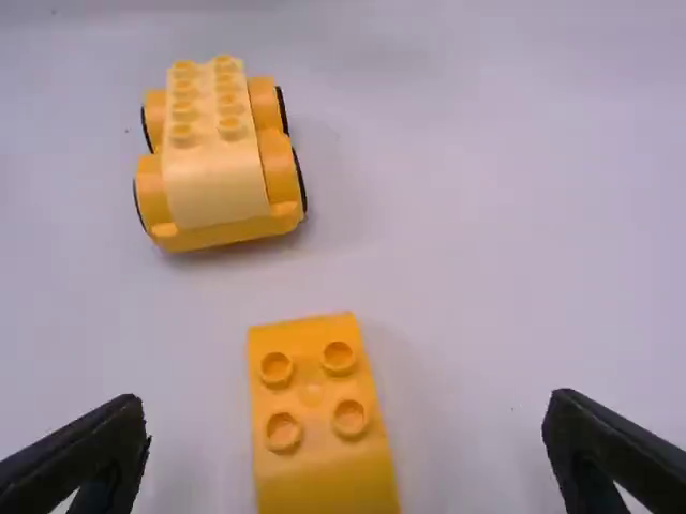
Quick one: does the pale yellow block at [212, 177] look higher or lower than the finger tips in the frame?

Higher.

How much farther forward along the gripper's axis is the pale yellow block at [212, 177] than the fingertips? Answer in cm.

About 6.7 centimetres.

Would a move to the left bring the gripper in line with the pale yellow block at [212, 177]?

Yes.

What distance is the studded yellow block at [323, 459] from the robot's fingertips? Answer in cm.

About 1.1 centimetres.

